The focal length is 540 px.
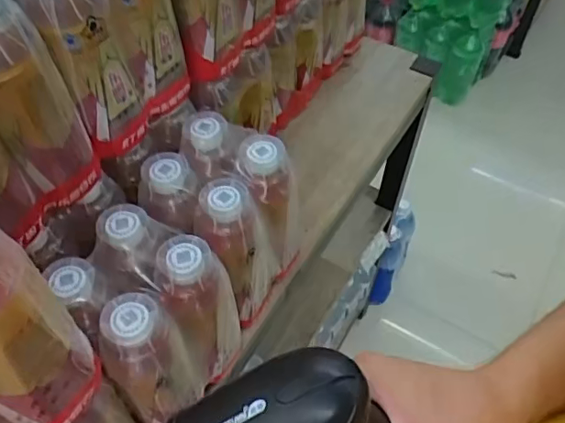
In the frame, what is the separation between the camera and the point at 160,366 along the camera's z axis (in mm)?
415

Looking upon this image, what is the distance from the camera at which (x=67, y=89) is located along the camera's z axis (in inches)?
16.68

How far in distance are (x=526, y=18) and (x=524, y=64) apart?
8.20 inches

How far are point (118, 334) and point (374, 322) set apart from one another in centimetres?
144.5

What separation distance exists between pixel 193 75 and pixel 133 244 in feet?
0.67

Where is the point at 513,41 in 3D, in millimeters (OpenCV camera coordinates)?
(1035, -764, 2483)

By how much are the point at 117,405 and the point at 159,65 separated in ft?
0.98

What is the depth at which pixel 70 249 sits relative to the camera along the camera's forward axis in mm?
495

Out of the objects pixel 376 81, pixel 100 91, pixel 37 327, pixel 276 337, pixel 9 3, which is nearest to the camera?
pixel 37 327

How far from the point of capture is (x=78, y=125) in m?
0.44

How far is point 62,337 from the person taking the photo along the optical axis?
30.7 centimetres

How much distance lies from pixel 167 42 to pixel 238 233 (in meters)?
0.18

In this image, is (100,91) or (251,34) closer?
(100,91)

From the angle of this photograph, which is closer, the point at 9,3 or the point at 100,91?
the point at 9,3

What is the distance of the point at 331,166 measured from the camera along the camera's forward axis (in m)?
0.76

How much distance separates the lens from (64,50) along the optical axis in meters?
0.41

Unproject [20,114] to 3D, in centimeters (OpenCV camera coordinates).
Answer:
(-18.9, -7.0, 38.7)

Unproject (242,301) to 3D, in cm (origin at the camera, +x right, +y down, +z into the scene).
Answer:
(-4.1, 9.3, 55.6)

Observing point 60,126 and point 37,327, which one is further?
point 60,126

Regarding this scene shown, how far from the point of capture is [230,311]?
1.638 feet

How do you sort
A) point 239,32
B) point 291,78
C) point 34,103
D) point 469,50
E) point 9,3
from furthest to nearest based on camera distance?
point 469,50 → point 291,78 → point 239,32 → point 34,103 → point 9,3

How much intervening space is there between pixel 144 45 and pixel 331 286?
2.247 feet

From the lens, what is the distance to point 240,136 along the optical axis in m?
0.54
